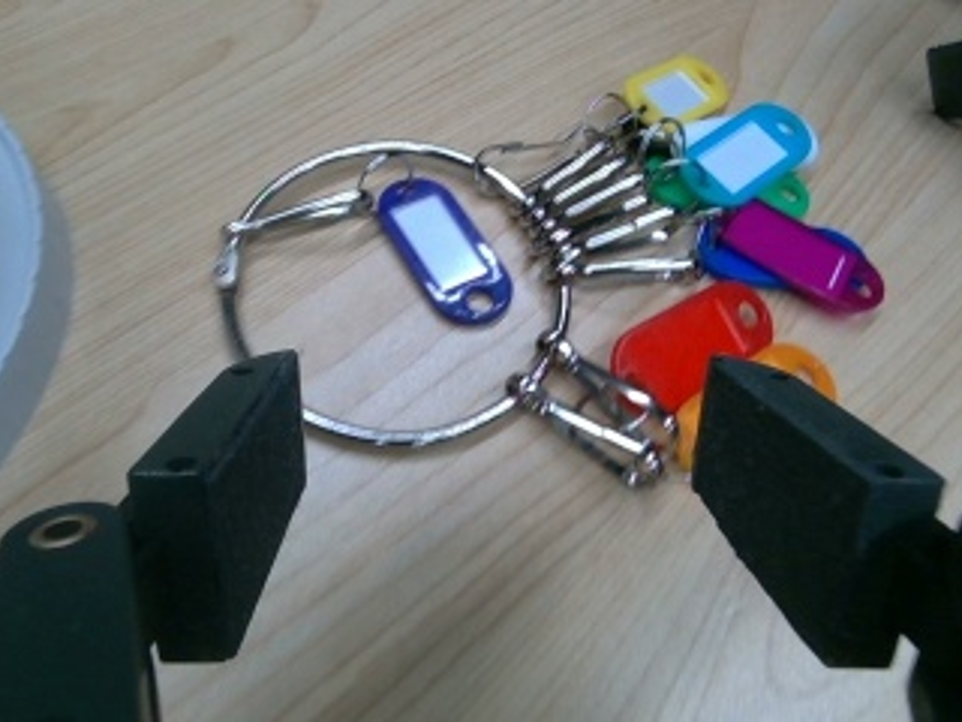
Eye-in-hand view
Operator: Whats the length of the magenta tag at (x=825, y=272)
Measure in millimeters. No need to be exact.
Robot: around 43 millimetres
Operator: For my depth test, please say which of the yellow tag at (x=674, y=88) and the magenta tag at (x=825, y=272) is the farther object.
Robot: the yellow tag
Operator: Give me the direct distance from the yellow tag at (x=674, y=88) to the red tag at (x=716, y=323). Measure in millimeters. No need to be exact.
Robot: around 84 millimetres
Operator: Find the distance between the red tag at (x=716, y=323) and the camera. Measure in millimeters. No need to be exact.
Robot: around 155 millimetres
